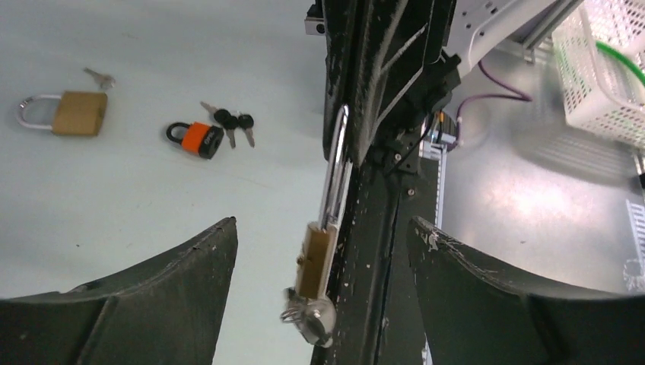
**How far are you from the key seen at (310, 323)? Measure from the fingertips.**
Estimated at 0.043 m.

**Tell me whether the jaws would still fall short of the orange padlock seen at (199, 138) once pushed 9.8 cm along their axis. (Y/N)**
Y

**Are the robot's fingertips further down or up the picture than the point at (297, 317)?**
The robot's fingertips are further up in the picture.

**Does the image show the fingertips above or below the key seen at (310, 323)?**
In the image, the fingertips are above the key seen at (310, 323).

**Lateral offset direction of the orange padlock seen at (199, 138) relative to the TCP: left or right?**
Looks like left.

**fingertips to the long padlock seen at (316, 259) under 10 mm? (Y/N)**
N

